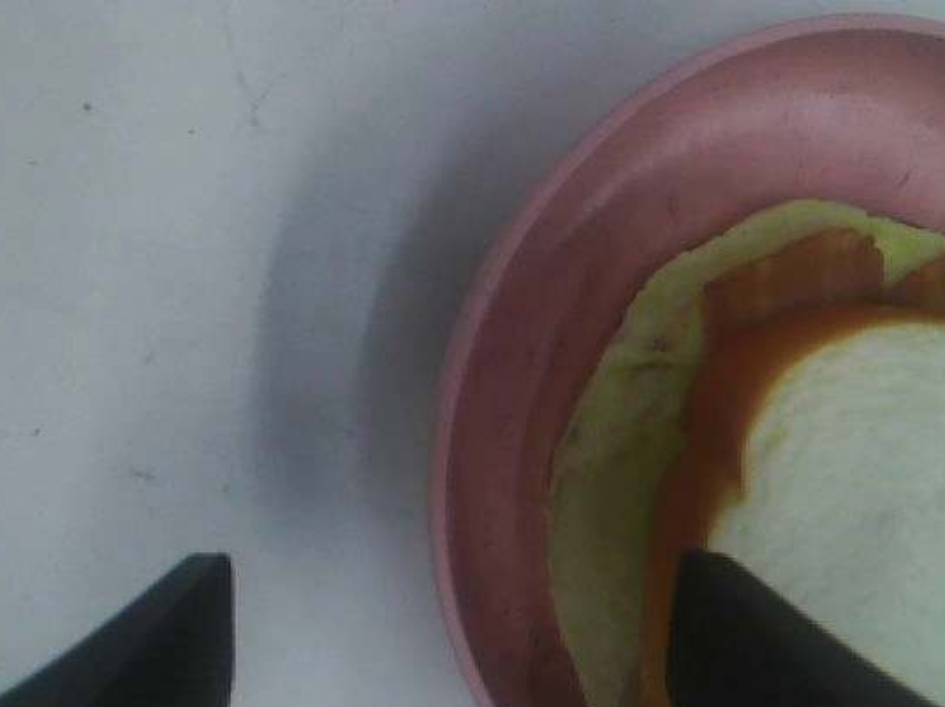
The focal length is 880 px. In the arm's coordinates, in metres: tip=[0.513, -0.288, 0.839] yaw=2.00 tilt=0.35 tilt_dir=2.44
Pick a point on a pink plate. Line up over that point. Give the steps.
Pink plate: pixel (884, 113)
Where the gripper would land: (330, 447)
Offset right in the picture ≈ 0.135 m
Offset up in the picture ≈ 0.077 m
Picture right, in the arm's axes = (cos(yaw), sin(yaw)) = (cos(2.00), sin(2.00)) = (-0.416, 0.909)
Picture up, in the arm's axes = (-sin(yaw), cos(yaw)) = (-0.909, -0.416)
Move = offset right · picture right + offset up · picture up = 0.135 · (-0.416, 0.909) + 0.077 · (-0.909, -0.416) = (-0.126, 0.091) m
New position = tip + move = (0.513, -0.288) + (-0.126, 0.091) = (0.387, -0.197) m
Length of the move = √((-0.126)² + 0.091²) = 0.155 m
Lined up to begin with (within 0.02 m)? 0.155 ≥ 0.02, so no
